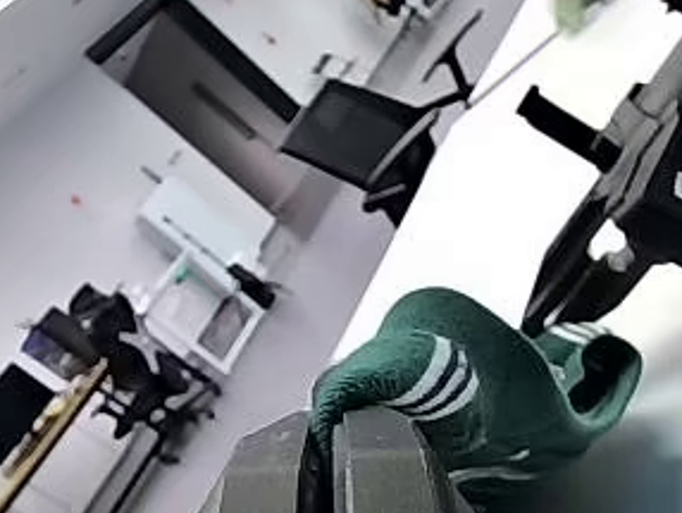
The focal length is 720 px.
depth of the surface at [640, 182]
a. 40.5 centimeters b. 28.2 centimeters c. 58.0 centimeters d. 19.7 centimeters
b
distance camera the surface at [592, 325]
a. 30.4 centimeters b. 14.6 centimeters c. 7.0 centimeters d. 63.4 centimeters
a
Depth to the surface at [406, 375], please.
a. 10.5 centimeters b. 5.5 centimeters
a
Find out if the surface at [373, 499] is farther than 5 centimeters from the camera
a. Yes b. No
a
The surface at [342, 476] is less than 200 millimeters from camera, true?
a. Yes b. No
a
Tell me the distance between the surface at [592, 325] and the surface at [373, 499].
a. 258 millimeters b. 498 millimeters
a
